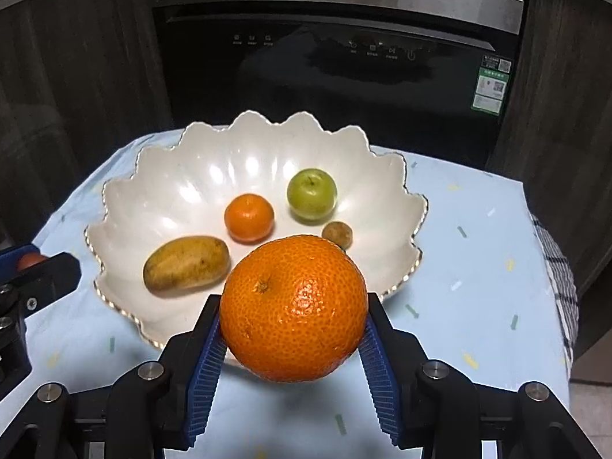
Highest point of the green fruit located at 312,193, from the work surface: 5 cm
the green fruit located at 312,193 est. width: 5 cm
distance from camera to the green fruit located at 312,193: 32 cm
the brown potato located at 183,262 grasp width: 4 cm
